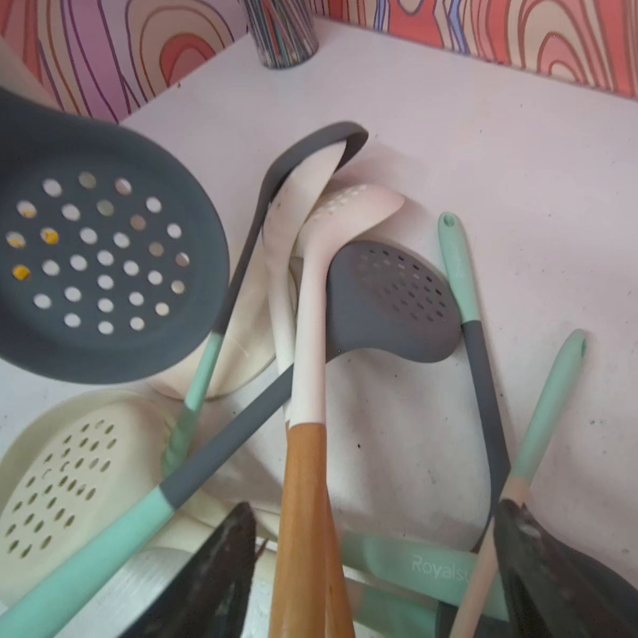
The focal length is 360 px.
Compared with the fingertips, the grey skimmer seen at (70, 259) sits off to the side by 13.7 cm to the left.
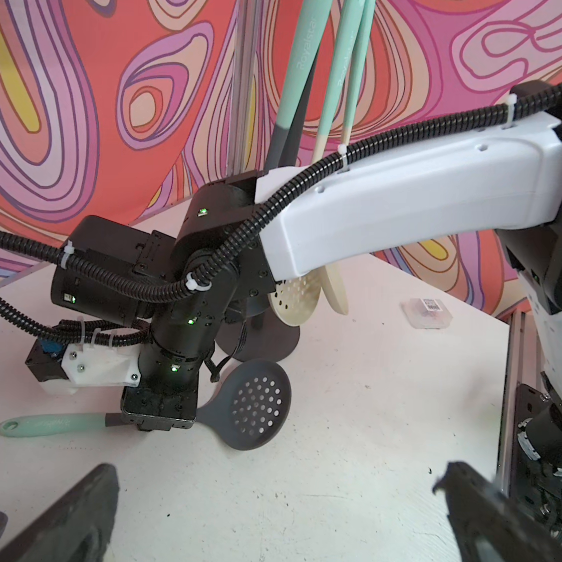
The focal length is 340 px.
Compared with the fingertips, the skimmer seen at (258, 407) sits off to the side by 2.6 cm to the left.
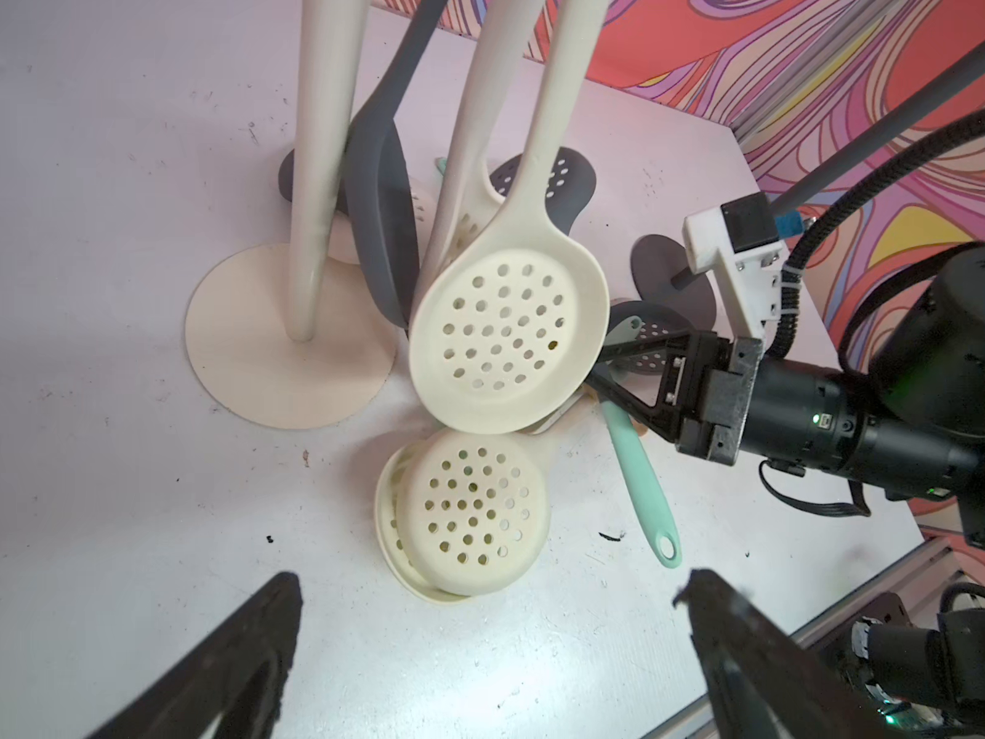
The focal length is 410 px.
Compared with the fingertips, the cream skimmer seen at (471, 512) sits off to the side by 1.3 cm to the left.
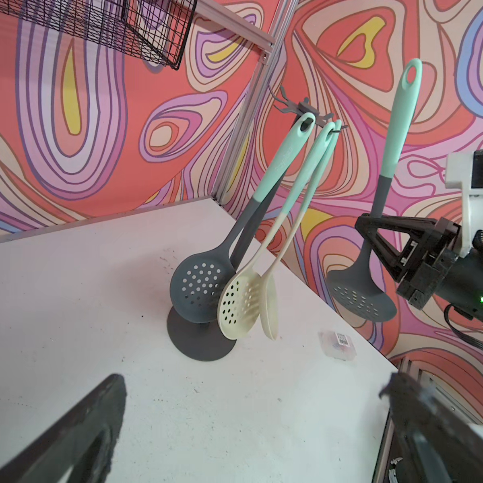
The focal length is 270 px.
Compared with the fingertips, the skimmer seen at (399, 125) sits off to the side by 15.2 cm to the right.
